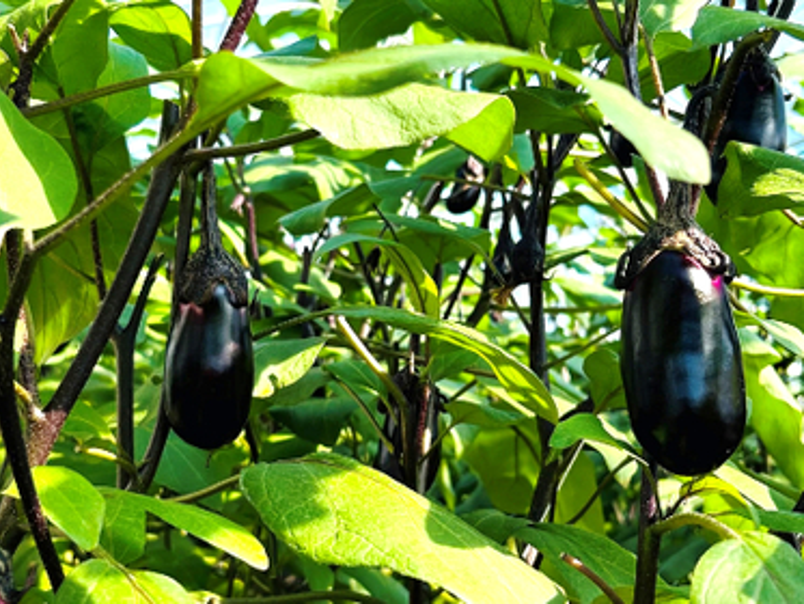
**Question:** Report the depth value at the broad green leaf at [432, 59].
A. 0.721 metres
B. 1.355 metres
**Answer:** A

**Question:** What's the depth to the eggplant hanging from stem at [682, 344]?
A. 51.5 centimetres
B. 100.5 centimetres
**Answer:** B

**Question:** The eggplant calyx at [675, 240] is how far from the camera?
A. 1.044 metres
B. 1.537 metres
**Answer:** A

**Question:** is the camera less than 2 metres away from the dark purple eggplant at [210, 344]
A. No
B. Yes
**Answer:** B

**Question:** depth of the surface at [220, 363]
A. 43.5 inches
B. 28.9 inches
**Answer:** A

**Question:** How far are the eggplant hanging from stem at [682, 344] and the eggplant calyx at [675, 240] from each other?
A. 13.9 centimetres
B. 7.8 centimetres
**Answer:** B

